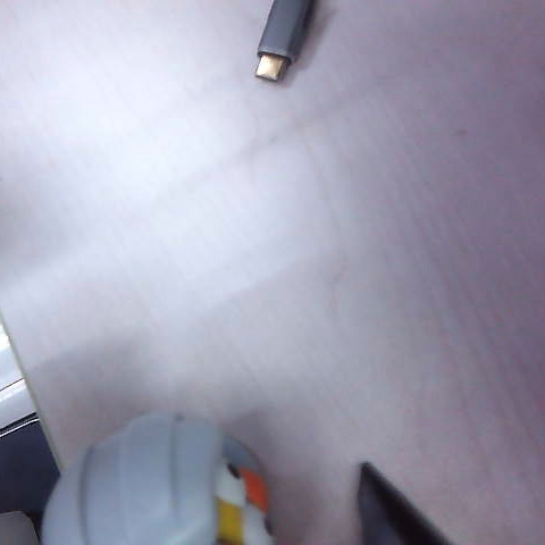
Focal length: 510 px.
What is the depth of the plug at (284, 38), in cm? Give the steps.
Actual size ≈ 1.3 cm
Edge pixels: (263, 32), (302, 44)
Size in the image = sqrt((302 - 263)^2 + (44 - 32)^2) = 41 px
Distance = focal length * actual size / size in the image = 510 * 1.3 / 41 = 16.2 cm
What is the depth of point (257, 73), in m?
0.16
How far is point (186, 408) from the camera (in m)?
0.14
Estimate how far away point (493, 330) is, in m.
0.13
